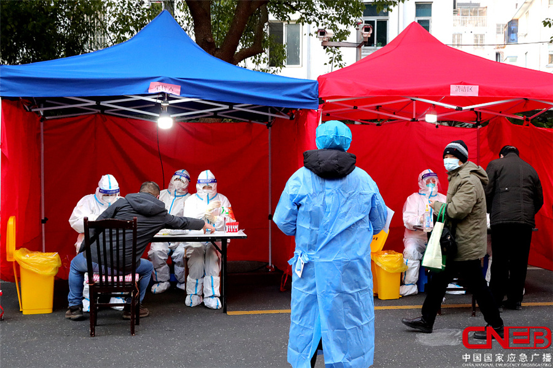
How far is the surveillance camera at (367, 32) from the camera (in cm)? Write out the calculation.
Edge pixels: (366, 23), (366, 41)
Actual span ≈ 31.4 cm
Span in pixels = 41 − 23 = 18 px
Focal length ≈ 500 px
Depth = focal length × actual span ÷ span in pixels = 500 × 31.4 ÷ 18 = 872.2 cm
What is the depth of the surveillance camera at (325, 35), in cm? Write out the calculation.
Edge pixels: (317, 34), (333, 34)
Actual span ≈ 28.9 cm
Span in pixels = 333 − 317 = 16 px
Depth = focal length × actual span ÷ span in pixels = 500 × 28.9 ÷ 16 = 903.1 cm
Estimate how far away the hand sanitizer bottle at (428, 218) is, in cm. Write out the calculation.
Edge pixels: (428, 204), (428, 232)
Actual span ≈ 29.9 cm
Span in pixels = 232 − 204 = 28 px
Depth = focal length × actual span ÷ span in pixels = 500 × 29.9 ÷ 28 = 533.9 cm
